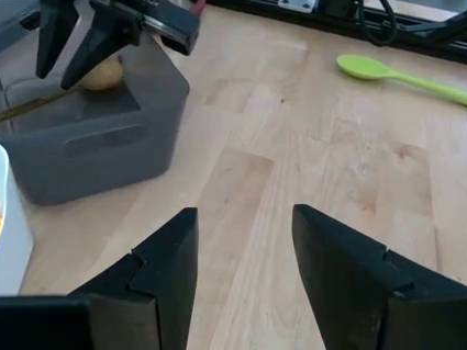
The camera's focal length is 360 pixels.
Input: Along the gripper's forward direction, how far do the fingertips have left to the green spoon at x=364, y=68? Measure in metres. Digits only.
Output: 0.342
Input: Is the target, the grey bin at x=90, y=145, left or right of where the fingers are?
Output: left
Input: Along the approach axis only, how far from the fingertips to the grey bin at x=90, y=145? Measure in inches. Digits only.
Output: 5.4
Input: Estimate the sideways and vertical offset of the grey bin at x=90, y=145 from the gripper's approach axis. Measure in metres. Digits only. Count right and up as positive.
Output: -0.093, -0.022
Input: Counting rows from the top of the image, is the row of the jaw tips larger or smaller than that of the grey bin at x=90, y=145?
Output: larger
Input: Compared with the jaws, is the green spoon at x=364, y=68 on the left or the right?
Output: right
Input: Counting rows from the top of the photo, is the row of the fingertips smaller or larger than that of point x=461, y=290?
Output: smaller
